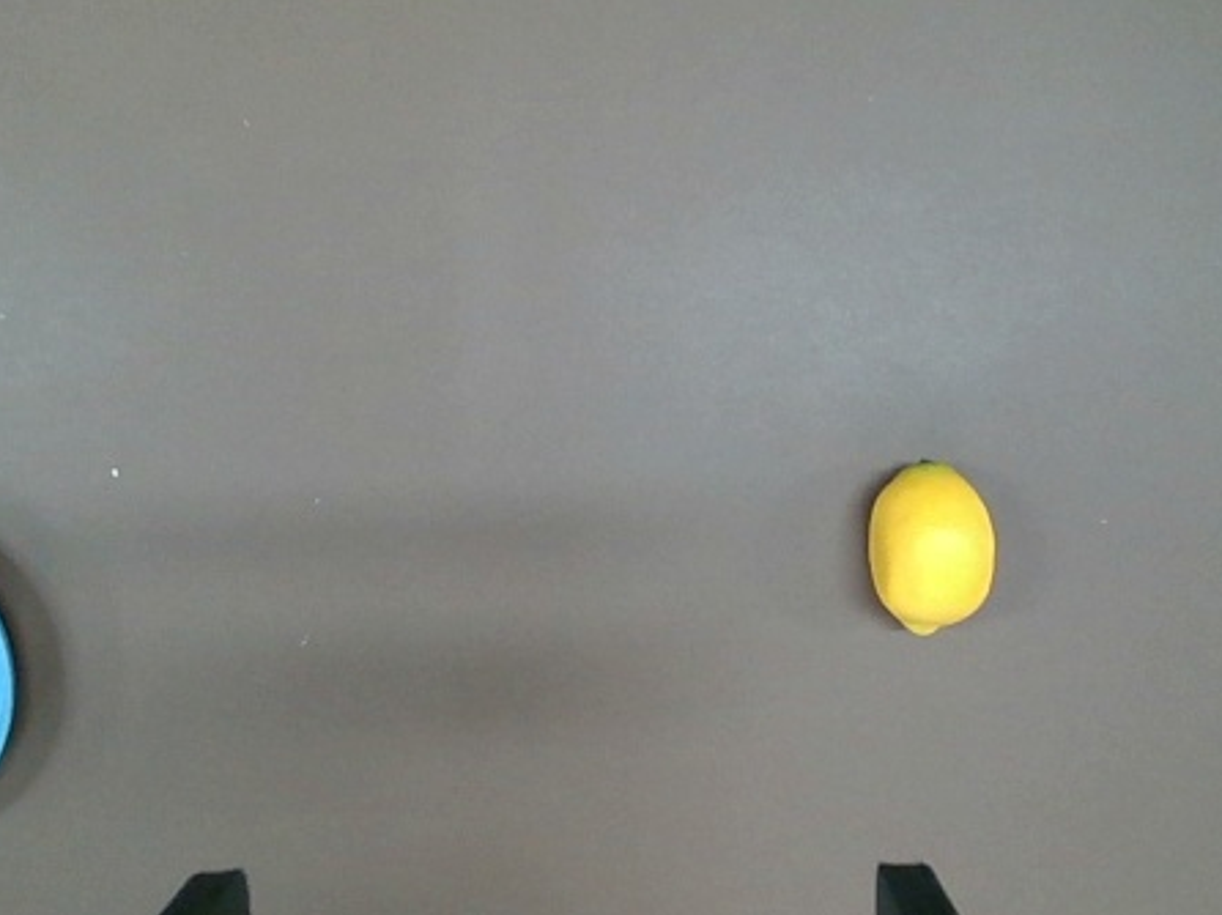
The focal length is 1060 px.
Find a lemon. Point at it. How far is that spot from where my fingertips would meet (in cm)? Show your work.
Where the fingertips would meet: at (564, 886), depth ~ 16.4 cm
Lemon: at (930, 516), depth ~ 54.5 cm
Ahead = object depth - fingertip depth = 54.5 - 16.4 = 38.1 cm
Right of the fingertips ~ 16.3 cm
Down from the fingertips ~ -5.1 cm
Straight-line distance = sqrt(ahead**2 + right**2 + down**2) = sqrt(38.1**2 + 16.3**2 + (-5.1)**2) = 41.8 cm
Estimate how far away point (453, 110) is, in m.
0.580
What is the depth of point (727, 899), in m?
0.619
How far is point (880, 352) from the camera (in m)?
0.585
